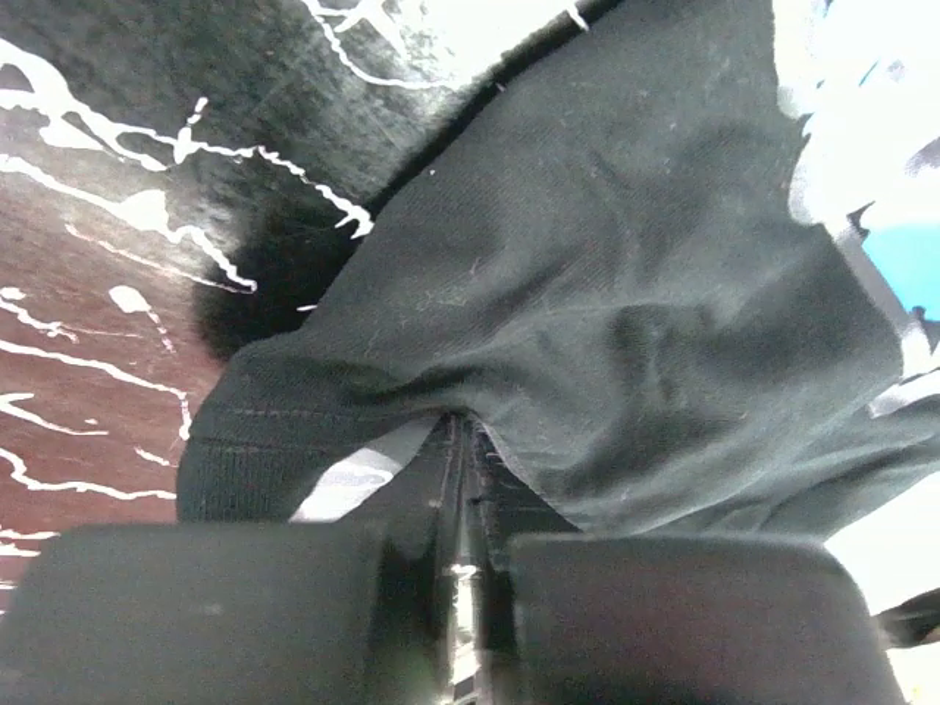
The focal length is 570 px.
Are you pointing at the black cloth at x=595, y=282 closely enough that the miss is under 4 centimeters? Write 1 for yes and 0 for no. 0
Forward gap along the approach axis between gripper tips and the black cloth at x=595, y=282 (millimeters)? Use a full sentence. The along-axis distance from the fingertips to the black cloth at x=595, y=282 works out to 5 millimeters.
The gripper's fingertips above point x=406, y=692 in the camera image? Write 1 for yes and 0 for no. 1.
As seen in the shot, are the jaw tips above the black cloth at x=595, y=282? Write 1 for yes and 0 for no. 0.
